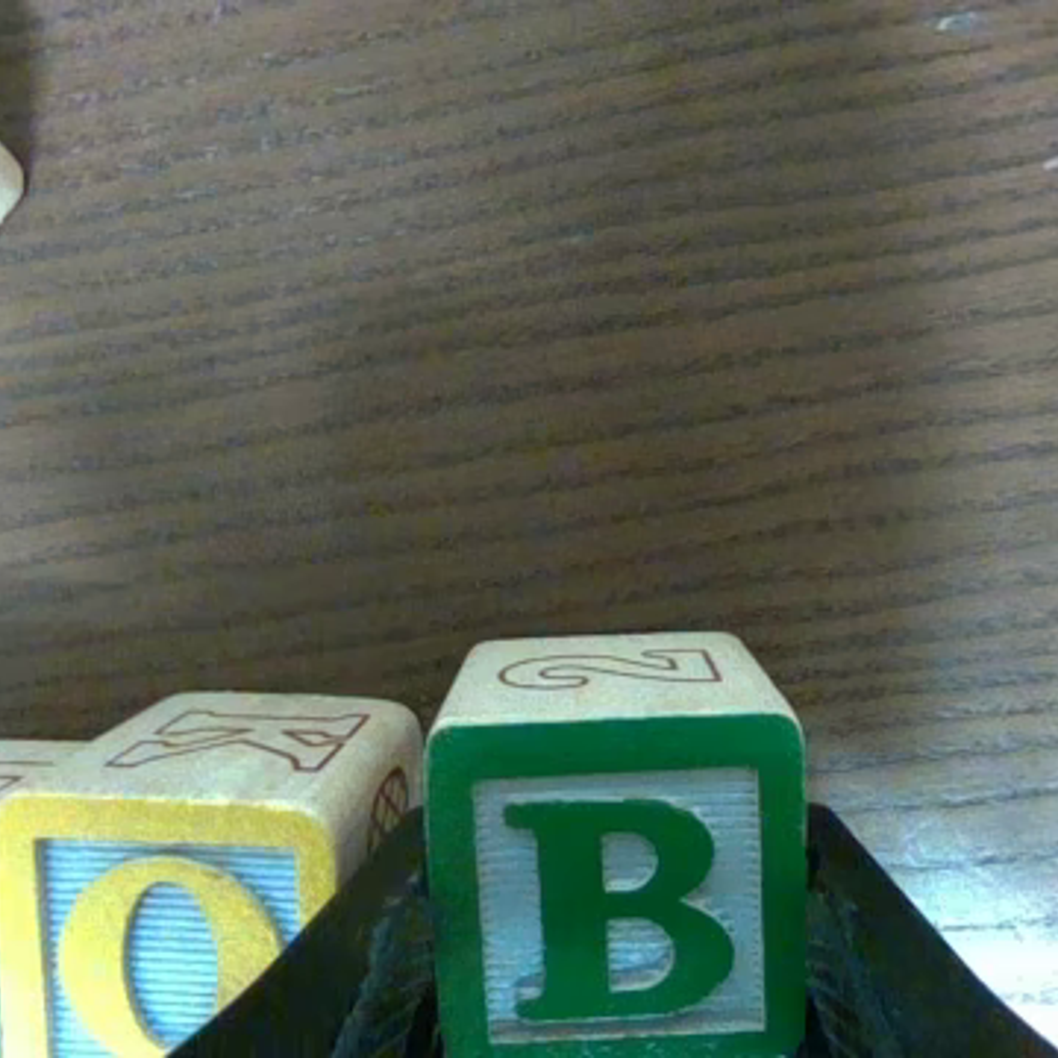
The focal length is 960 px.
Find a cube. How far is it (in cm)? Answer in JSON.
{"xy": [615, 739], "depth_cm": 7.6}
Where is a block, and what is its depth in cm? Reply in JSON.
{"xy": [177, 850], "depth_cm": 8.1}
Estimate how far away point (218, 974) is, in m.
0.082
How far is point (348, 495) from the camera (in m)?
0.105
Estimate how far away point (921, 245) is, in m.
0.099
